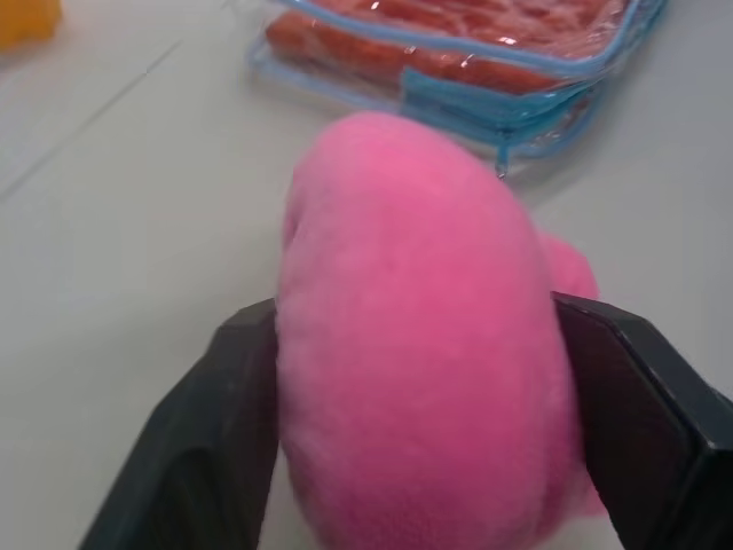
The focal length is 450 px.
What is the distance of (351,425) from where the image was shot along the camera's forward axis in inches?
2.44

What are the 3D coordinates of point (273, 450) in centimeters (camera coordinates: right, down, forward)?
(-1.5, 2.8, 7.3)

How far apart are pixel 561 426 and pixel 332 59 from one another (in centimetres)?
20.7

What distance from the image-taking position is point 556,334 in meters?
0.08

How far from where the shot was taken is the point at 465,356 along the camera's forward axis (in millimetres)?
63

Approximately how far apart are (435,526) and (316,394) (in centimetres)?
2.4

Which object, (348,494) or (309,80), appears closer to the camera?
(348,494)

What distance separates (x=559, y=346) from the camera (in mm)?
76

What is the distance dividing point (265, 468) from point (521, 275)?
51 millimetres

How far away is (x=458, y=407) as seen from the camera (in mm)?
61

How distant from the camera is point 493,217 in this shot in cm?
7.8

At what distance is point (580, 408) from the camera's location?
7.5 cm

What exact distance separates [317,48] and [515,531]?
22.7 centimetres

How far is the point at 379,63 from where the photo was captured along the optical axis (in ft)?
0.69

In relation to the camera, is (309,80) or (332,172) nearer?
(332,172)

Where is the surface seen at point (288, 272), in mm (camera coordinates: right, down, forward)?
(-14, -1, 81)

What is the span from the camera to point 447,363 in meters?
0.06

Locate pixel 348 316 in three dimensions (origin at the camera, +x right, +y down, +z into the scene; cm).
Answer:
(-0.3, 0.6, 6.6)

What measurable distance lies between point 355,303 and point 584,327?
0.04 metres

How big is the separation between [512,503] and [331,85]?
0.671ft
